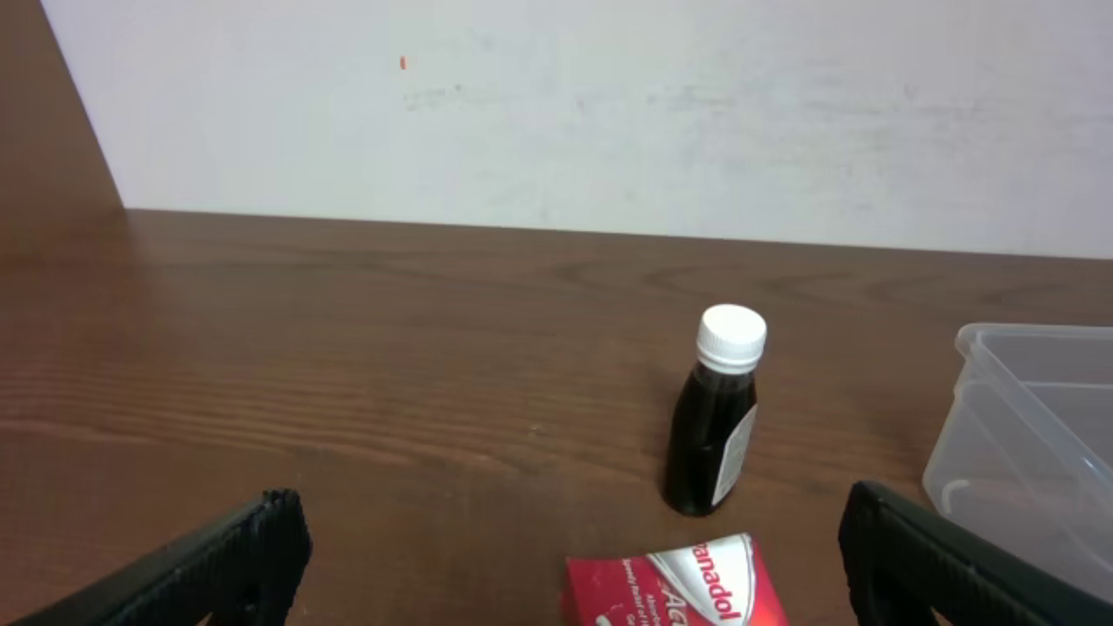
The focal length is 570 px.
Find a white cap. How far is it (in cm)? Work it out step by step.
Position in the image: (733, 338)
Endpoints: (732, 305), (732, 372)
Span in pixels = 372 − 305 = 67 px
Actual span ≈ 3.2 cm
Distance = focal length × actual span ÷ span in pixels = 570 × 3.2 ÷ 67 = 27.2 cm
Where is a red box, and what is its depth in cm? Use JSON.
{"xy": [677, 583], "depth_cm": 22.9}
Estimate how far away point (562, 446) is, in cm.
34.4
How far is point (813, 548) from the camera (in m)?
0.285
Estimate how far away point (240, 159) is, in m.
0.604
